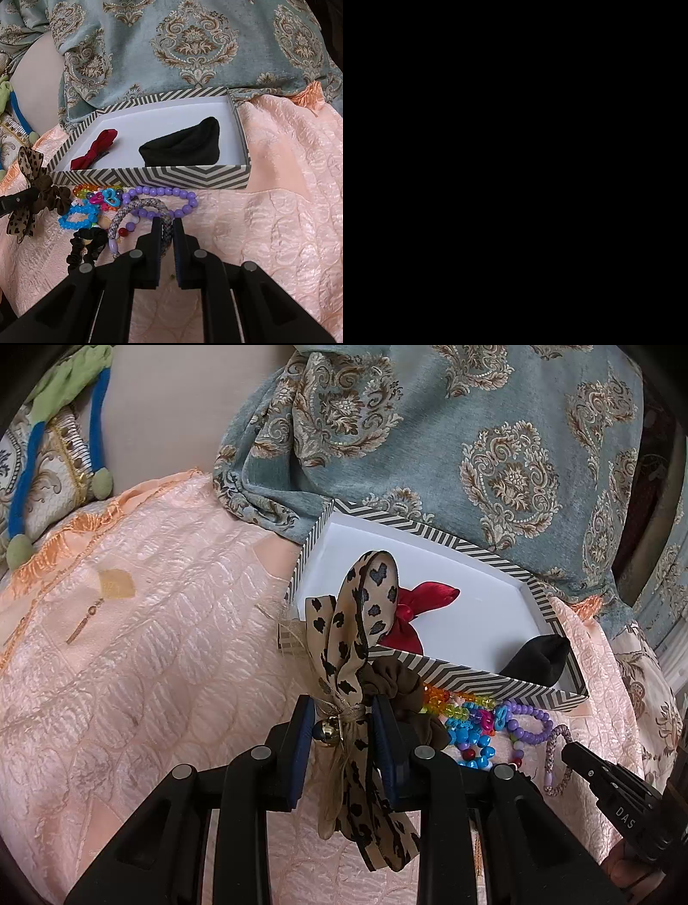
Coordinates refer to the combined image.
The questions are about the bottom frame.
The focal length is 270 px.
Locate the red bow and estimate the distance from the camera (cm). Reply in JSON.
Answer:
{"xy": [412, 614], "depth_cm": 22.4}

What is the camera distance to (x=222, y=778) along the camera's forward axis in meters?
0.07

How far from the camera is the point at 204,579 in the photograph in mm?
181

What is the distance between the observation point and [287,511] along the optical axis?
306mm

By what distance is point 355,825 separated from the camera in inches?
3.41

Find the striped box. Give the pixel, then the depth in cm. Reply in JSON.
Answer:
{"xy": [473, 679], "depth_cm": 18.2}

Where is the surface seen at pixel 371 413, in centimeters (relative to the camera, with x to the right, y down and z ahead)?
(4.1, -33.0, 29.3)

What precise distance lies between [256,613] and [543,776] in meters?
0.29

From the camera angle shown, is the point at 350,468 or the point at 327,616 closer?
the point at 327,616

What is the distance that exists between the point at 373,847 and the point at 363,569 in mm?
118

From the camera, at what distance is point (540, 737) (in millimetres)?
181

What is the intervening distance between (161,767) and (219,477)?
0.36 m

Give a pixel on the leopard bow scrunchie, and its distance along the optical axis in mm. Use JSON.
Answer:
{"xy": [351, 642], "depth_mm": 114}

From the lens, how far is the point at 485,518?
35.3cm

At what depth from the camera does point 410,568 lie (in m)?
0.31

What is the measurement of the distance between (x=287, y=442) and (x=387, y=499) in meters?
0.17

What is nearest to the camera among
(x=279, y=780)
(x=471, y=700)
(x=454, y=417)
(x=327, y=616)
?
(x=279, y=780)

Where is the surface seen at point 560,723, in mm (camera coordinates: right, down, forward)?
(233, 96, 203)

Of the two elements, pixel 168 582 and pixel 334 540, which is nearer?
pixel 168 582

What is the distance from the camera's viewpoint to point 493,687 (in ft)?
0.62
